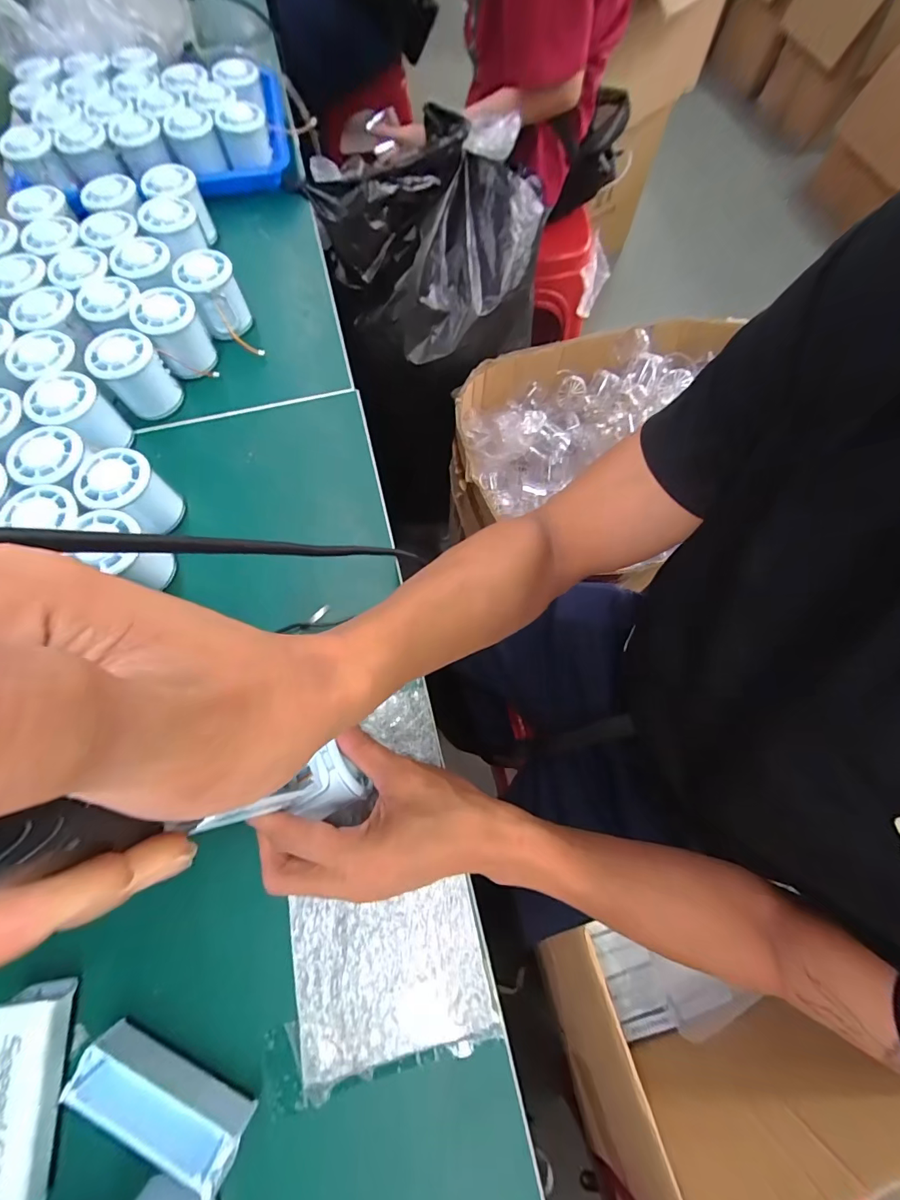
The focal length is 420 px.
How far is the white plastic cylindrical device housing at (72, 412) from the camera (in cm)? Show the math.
Endpoints: (25, 391), (133, 438)
Physical span ~ 10.8 cm
Apparent span = sqrt((133 - 25)**2 + (438 - 391)**2) = 118 px
Depth = focal length * physical span / apparent span = 420 * 10.8 / 118 = 38.4 cm
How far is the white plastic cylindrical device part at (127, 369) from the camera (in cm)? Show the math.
Endpoints: (97, 335), (175, 413)
Physical span ~ 10.5 cm
Apparent span = sqrt((175 - 97)**2 + (413 - 335)**2) = 110 px
Depth = focal length * physical span / apparent span = 420 * 10.5 / 110 = 40.1 cm
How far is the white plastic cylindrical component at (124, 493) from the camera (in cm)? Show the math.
Endpoints: (76, 472), (185, 514)
Physical span ~ 10.1 cm
Apparent span = sqrt((185 - 76)**2 + (514 - 472)**2) = 117 px
Depth = focal length * physical span / apparent span = 420 * 10.1 / 117 = 36.3 cm
